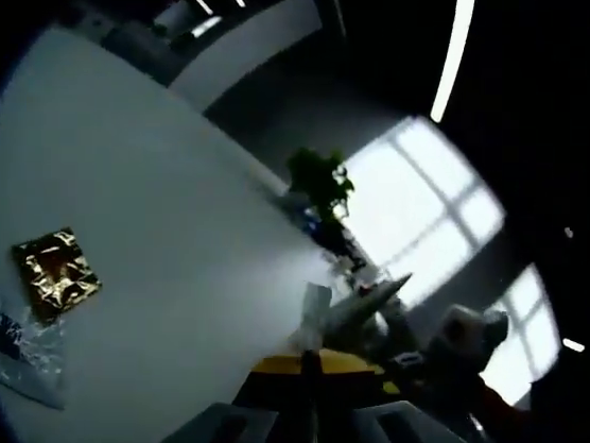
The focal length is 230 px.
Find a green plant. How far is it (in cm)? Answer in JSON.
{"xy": [319, 177], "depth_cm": 98.0}
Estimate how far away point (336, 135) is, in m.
2.314
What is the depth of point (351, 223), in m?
2.314
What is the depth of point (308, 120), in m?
2.370
